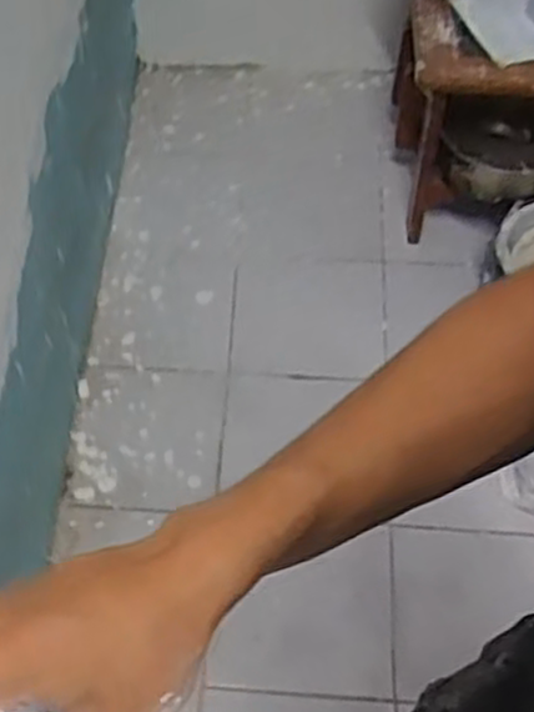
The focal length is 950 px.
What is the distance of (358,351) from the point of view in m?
1.767

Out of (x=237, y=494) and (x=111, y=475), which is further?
(x=111, y=475)

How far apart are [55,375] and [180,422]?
0.786ft

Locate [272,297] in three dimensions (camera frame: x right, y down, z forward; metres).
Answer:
(0.009, -0.113, 1.887)

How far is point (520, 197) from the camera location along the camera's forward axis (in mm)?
1856

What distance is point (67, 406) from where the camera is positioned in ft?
5.379

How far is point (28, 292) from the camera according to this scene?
1.418 meters

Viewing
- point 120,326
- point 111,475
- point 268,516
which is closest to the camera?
point 268,516

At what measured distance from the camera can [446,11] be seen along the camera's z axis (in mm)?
1807

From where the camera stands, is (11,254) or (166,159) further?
(166,159)

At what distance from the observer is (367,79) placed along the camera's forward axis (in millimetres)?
2265

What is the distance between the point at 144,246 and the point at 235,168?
1.020 ft

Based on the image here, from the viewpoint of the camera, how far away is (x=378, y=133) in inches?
85.06

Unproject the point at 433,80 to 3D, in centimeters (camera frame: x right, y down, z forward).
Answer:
(28.1, -46.7, 168.0)

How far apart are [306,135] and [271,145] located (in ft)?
0.303

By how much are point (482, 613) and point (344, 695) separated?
248 mm

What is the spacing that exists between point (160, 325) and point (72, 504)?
0.420 meters

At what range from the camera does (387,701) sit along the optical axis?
4.640 ft

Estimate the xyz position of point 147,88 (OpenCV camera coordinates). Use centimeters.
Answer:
(-28.2, -62.6, 225.1)

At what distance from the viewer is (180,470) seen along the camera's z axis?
1.602 metres

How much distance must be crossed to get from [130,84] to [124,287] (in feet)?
2.132

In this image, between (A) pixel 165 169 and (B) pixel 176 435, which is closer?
(B) pixel 176 435

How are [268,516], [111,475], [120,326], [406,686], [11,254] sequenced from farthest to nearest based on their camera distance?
[120,326], [111,475], [406,686], [11,254], [268,516]
